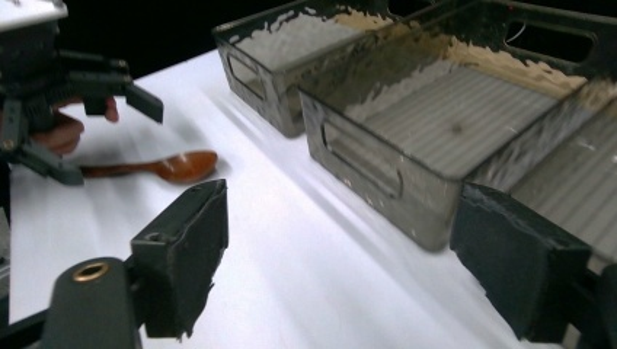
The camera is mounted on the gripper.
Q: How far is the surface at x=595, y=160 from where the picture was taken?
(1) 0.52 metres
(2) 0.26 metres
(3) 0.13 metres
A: (2)
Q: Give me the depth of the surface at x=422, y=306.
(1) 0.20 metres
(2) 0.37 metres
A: (1)
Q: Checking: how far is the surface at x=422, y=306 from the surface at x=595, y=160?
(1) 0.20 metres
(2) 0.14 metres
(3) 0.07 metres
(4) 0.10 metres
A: (1)
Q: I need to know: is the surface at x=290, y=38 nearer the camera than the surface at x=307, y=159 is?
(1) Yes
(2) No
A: (2)
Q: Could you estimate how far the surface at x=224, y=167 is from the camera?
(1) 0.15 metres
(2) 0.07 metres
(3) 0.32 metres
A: (3)
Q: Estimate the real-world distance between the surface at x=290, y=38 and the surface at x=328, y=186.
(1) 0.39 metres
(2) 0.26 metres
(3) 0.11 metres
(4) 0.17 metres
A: (2)
